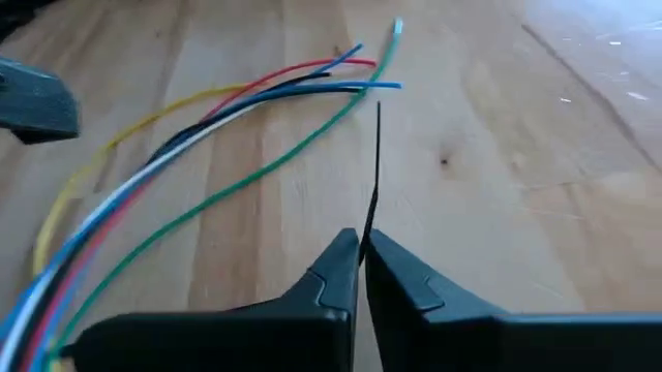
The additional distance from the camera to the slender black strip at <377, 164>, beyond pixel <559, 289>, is 45 millimetres.
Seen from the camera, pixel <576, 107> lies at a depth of 134 millimetres.
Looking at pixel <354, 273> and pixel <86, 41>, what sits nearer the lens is pixel <354, 273>.
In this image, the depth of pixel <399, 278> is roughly 71 millimetres.
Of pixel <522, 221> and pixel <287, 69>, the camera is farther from pixel <287, 69>.
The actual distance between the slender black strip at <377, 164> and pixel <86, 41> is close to 343 millimetres.
